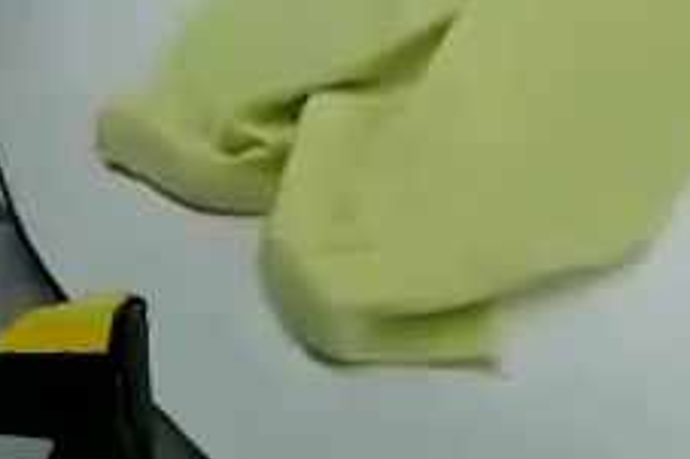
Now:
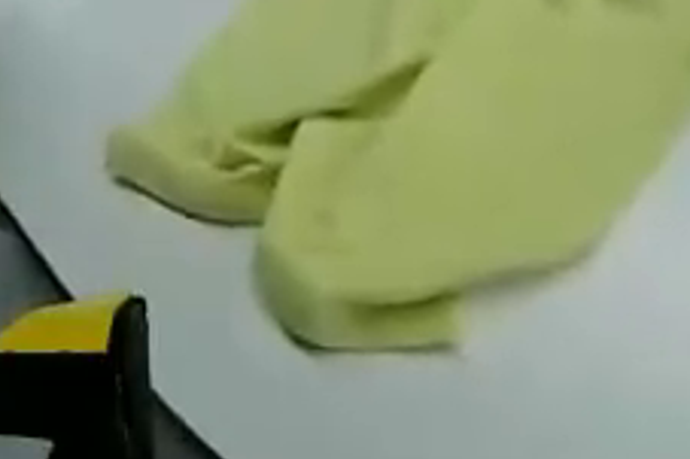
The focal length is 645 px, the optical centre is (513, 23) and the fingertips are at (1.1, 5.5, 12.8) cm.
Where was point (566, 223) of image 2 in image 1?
[616, 216]
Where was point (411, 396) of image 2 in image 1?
[435, 412]
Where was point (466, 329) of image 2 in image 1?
[505, 340]
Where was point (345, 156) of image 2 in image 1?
[360, 136]
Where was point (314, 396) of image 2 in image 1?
[330, 412]
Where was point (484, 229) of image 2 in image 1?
[522, 221]
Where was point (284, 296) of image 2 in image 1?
[296, 300]
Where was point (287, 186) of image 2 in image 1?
[296, 172]
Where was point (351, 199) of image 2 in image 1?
[369, 187]
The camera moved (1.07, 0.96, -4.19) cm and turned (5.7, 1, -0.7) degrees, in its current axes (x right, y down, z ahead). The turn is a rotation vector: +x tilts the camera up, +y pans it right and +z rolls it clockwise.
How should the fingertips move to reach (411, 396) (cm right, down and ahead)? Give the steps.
In image 1: (435, 412)
Lens distortion: large, but it mostly cancels out here
Corrected for the turn = (435, 412) rotated by (-5.7, -1, 0.7) degrees = (412, 505)
Shift in y = 505 − 396 = 109 px
Pixels from centre = 505 − 23 = 482 px
Depth = (focal length × move down − pixels from centre × move ahead) / shift = (645 × 0.96 − 482 × (-4.19)) / 109 = (619.2 − (-2019.58)) / 109 = 2638.78 / 109 = 24.2 cm
Right of the camera ≈ -4.4 cm
Down from the camera ≈ 16.1 cm
From the fingertips = (right, down, depth) − fingertips = (-4.4, 16.1, 24.2) − (1.1, 5.5, 12.8) = (-5.5, 10.6, 11.4) cm
Would closing now pinch that exact spot? no
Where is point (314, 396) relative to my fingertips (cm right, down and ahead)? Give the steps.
In image 1: (330, 412)
Lens distortion: large, but it mostly cancels out here
Corrected for the turn = (330, 412) rotated by (-5.7, -1, 0.7) degrees = (299, 505)
Shift in y = 505 − 396 = 109 px
Pixels from centre = 505 − 23 = 482 px
Depth = (focal length × move down − pixels from centre × move ahead) / shift = (645 × 0.96 − 482 × (-4.19)) / 109 = (619.2 − (-2019.58)) / 109 = 2638.78 / 109 = 24.2 cm
Right of the camera ≈ -8.8 cm
Down from the camera ≈ 16.6 cm
From the fingertips = (right, down, depth) − fingertips = (-8.8, 16.6, 24.2) − (1.1, 5.5, 12.8) = (-9.9, 11.1, 11.4) cm
Would closing now pinch that exact spot? no
